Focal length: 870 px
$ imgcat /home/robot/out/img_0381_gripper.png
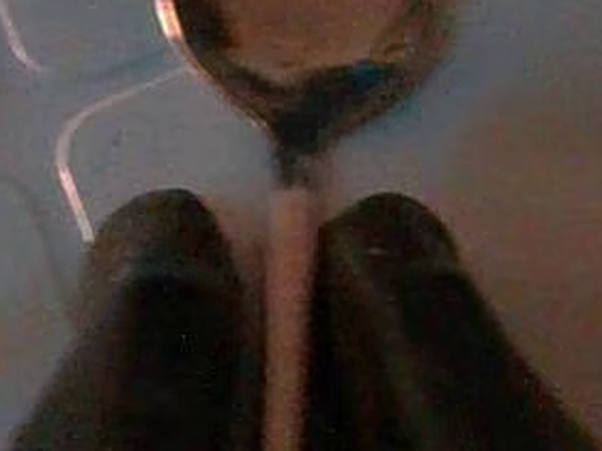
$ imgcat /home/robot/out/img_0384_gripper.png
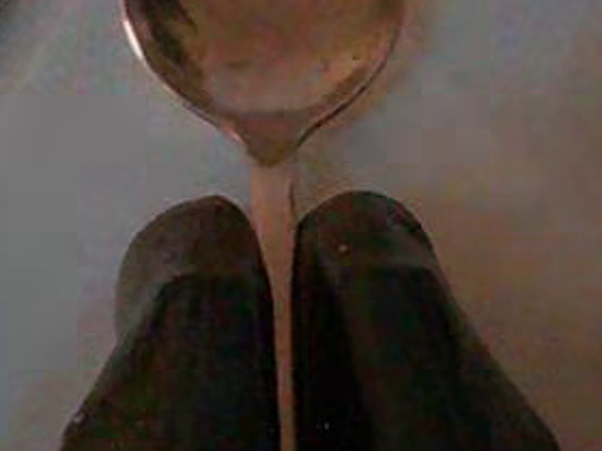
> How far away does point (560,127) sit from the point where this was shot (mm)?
119 mm
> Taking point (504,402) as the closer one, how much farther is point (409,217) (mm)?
30 mm
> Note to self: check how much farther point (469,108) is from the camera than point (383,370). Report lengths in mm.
54 mm
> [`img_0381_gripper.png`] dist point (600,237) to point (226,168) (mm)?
47 mm
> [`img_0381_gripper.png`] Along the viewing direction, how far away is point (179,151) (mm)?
110 mm
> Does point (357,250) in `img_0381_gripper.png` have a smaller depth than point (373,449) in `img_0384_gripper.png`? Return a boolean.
false
